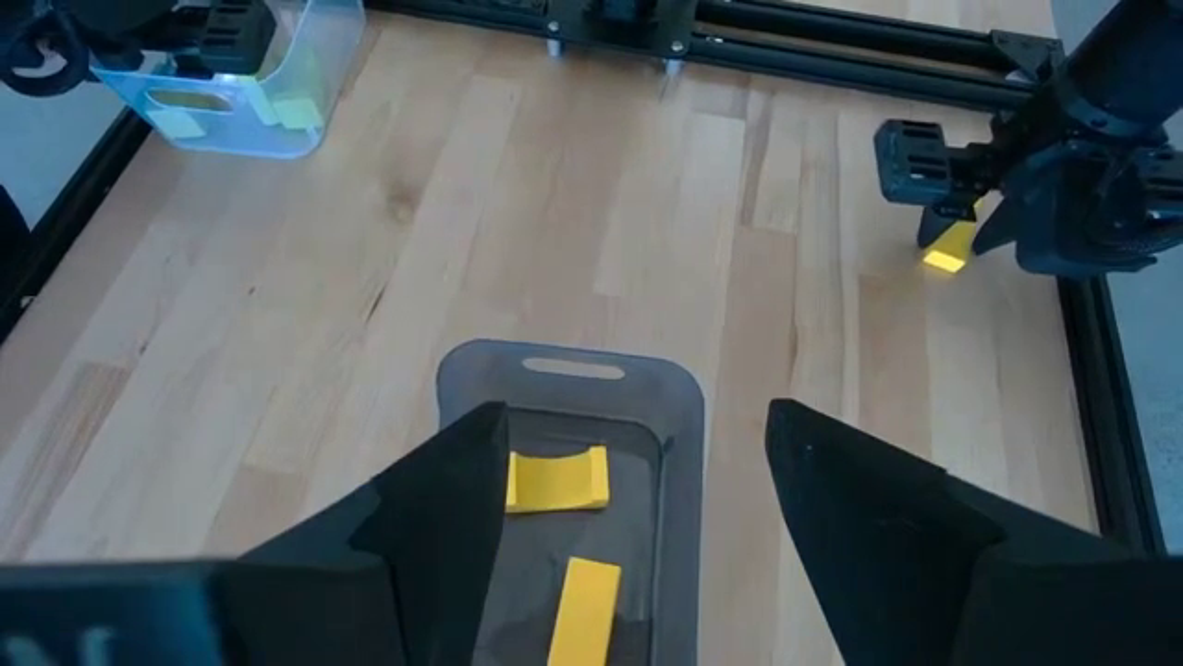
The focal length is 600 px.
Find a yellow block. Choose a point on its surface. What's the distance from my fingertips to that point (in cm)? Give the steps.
Where the fingertips would meet: pixel (651, 434), depth ≈ 10.9 cm
Yellow block: pixel (581, 637), depth ≈ 31.7 cm
Ahead = object depth - fingertip depth = 31.7 - 10.9 = 20.8 cm
Right of the fingertips ≈ -1.7 cm
Down from the fingertips ≈ 14.4 cm
Total distance = √(ahead² + right² + down²) = √(20.8² + (-1.7)² + 14.4²) = 25.4 cm
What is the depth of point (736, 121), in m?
0.497
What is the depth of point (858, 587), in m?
0.081
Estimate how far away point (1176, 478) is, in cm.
36.9
